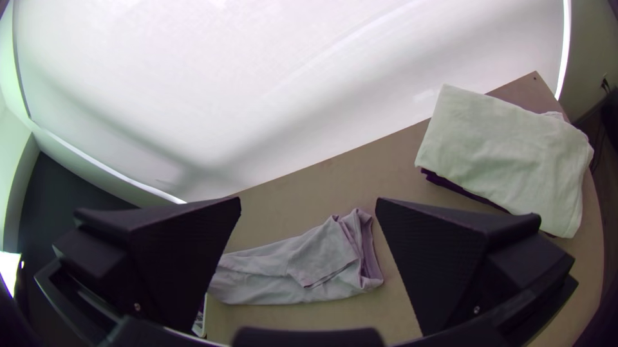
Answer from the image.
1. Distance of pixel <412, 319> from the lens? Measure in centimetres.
27.8 cm
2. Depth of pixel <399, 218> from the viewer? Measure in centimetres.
8.3 cm
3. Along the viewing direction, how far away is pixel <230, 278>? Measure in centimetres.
64.6 cm
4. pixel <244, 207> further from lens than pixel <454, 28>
yes
